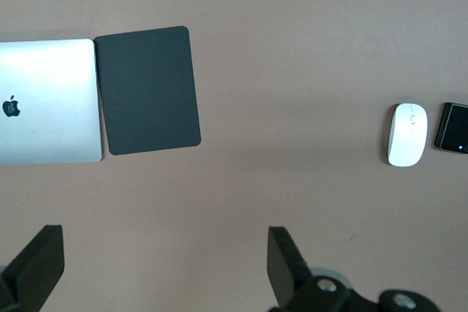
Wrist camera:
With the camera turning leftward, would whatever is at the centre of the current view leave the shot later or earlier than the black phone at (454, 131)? Later.
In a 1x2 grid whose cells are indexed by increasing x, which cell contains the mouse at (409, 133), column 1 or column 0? Column 1.
